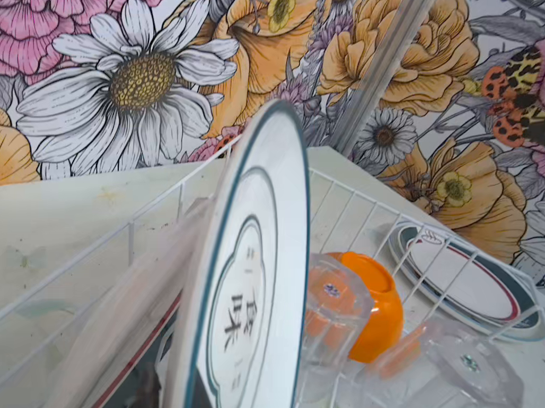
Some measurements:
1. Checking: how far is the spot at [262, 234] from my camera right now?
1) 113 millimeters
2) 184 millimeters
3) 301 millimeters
2) 184 millimeters
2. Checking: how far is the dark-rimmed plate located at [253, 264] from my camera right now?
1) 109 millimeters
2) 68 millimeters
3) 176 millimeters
3) 176 millimeters
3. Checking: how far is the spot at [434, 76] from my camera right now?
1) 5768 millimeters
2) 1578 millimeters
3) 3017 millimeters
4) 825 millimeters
4) 825 millimeters
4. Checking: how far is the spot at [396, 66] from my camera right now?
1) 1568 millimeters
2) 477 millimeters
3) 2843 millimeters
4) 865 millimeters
4) 865 millimeters
